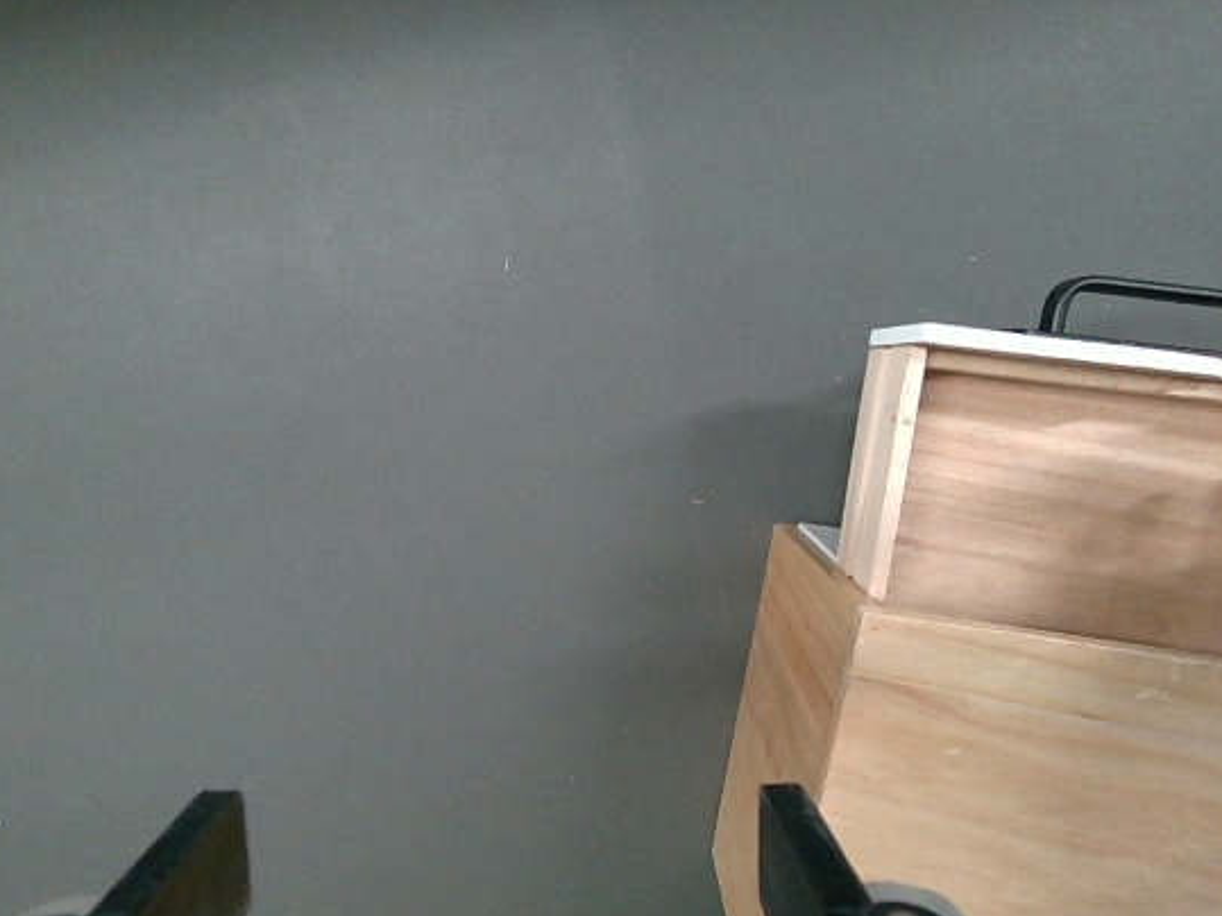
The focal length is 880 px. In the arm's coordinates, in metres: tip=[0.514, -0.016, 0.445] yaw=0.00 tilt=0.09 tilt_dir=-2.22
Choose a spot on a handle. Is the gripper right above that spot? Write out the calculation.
Handle: at (1107, 286)
Where the gripper would land: (584, 498)
Error right in the image ≈ 0.261 m
Error up in the image ≈ 0.123 m
Image right, in the arm's axes = (cos(yaw), sin(yaw)) = (cos(0.00), sin(0.00)) = (1.000, 0.000)
Image up, in the arm's axes = (-sin(yaw), cos(yaw)) = (0.000, 1.000)
Move = error right × image right + error up × image up = 0.261 × (1.000, 0.000) + 0.123 × (0.000, 1.000) = (0.261, 0.123) m
Target = tip + move = (0.514, -0.016) + (0.261, 0.123) = (0.775, 0.107) m
Distance to move = √(0.261² + 0.123²) = 0.289 m
Lined up (within 0.02 m)? 0.289 ≥ 0.02, so no
